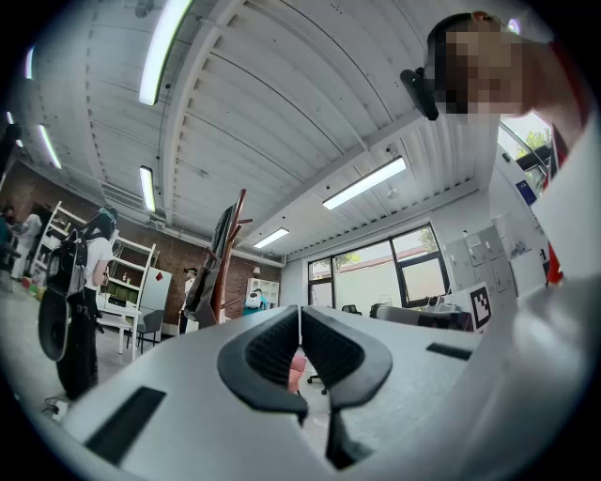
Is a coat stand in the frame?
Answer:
Yes.
